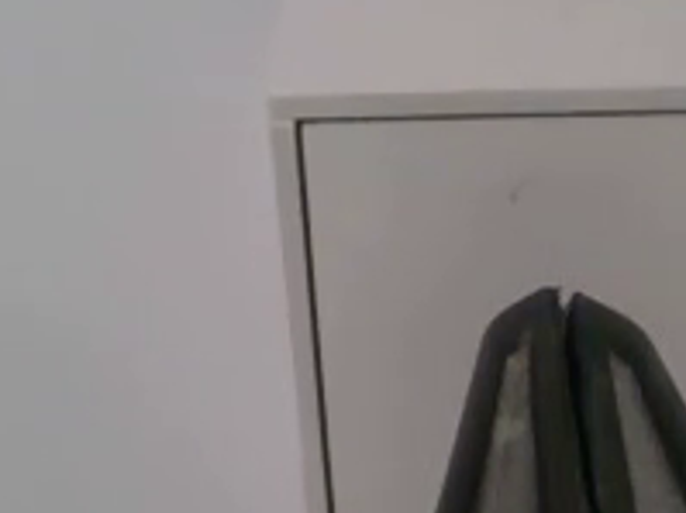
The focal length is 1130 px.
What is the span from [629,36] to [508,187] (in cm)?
7.9

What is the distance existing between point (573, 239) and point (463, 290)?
4.8 centimetres

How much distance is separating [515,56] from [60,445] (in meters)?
0.549

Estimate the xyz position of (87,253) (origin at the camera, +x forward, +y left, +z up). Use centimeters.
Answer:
(76.4, 16.3, 0.0)

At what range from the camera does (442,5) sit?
47.4 centimetres

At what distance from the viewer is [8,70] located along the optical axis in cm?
70.3

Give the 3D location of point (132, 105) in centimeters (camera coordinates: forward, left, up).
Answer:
(71.1, 12.3, 8.9)

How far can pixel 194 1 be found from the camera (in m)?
0.678

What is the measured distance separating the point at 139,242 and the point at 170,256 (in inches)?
0.84

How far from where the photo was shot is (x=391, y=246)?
0.432m

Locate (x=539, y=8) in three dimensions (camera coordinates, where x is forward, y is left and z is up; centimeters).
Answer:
(46.9, -8.1, 10.0)

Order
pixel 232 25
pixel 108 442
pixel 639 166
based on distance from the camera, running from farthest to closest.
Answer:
pixel 108 442 > pixel 232 25 > pixel 639 166

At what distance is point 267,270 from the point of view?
0.765m

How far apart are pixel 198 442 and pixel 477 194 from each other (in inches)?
18.89

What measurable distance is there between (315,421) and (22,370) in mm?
403

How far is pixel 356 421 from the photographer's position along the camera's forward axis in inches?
18.78

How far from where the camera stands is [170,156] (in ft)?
2.383

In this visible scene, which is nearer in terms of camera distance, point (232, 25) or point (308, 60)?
point (308, 60)

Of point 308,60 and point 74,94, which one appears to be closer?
point 308,60

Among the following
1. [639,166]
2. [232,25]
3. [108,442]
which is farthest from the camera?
[108,442]

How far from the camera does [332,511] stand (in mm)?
506

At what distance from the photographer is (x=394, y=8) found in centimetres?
47.1

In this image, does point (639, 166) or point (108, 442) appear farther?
point (108, 442)
